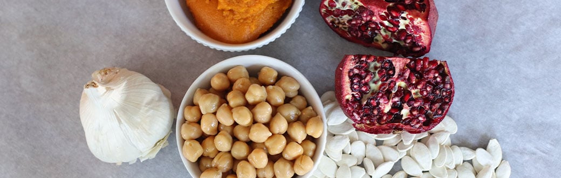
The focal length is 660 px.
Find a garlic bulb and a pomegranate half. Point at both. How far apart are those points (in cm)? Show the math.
Garlic bulb: pixel (124, 115), depth ~ 41.0 cm
Pomegranate half: pixel (393, 93), depth ~ 42.3 cm
Offset across the image ~ 17.0 cm
Depth offset = 42.3 - 41.0 = 1.3 cm
Distance = sqrt(offset across the image**2 + depth offset**2) = sqrt(17.0**2 + 1.3**2) = 17.0 cm
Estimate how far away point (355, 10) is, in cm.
42.9
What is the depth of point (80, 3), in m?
0.469
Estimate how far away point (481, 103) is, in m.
0.466
